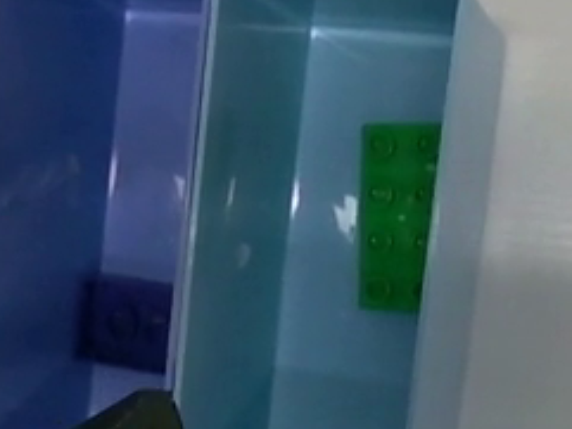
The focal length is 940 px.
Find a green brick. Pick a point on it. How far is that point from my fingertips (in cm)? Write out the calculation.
Where the fingertips would meet: at (403, 419), depth ≈ 14.9 cm
Green brick: at (399, 152), depth ≈ 31.2 cm
Ahead = object depth - fingertip depth = 31.2 - 14.9 = 16.3 cm
Right of the fingertips ≈ -0.4 cm
Down from the fingertips ≈ -6.5 cm
Distance = sqrt(ahead^2 + right^2 + down^2) = sqrt(16.3^2 + (-0.4)^2 + (-6.5)^2) = 17.6 cm
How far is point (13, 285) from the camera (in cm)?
30.7
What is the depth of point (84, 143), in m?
0.331
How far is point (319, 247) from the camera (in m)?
0.330
